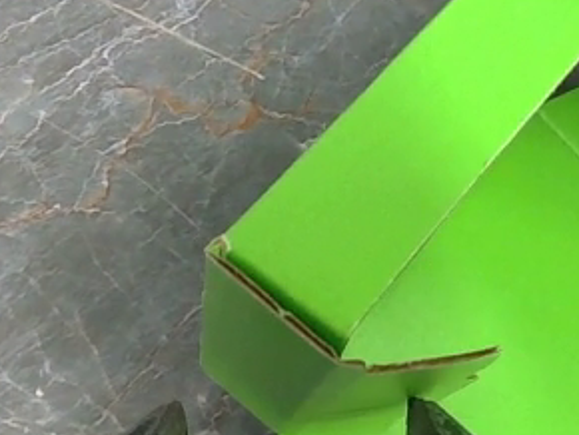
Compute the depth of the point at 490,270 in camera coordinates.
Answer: 0.22 m.
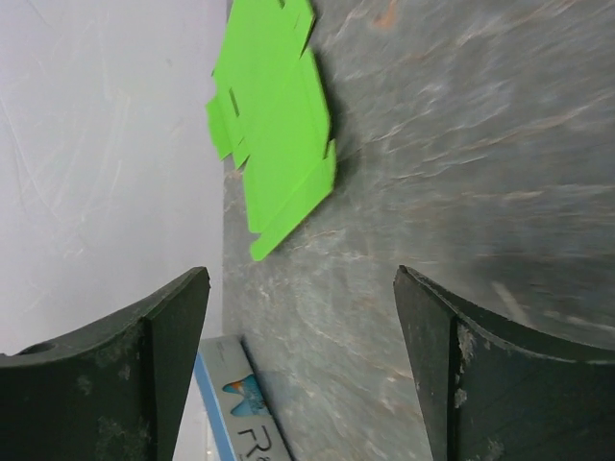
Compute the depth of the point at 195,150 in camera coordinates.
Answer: 0.47 m.
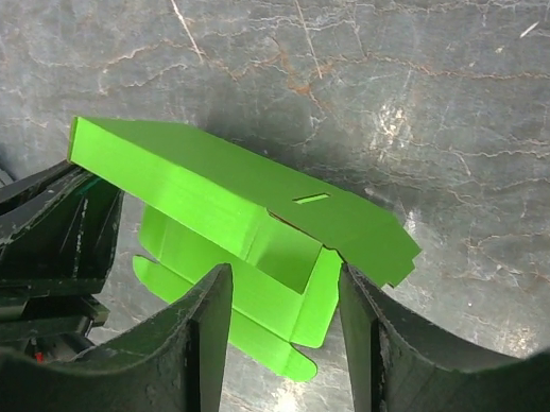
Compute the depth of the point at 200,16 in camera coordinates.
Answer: 0.28 m.
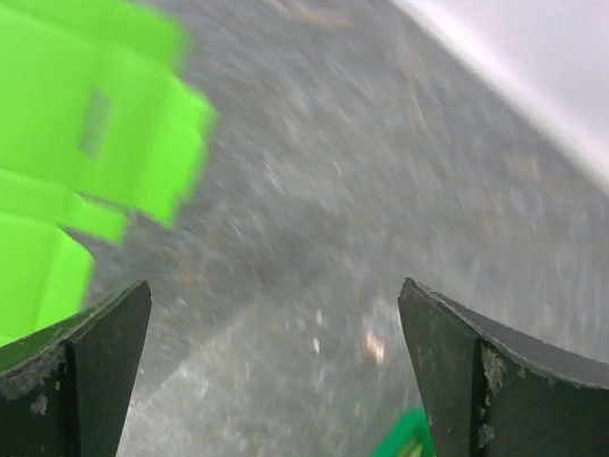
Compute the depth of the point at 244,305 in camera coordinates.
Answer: 0.41 m.
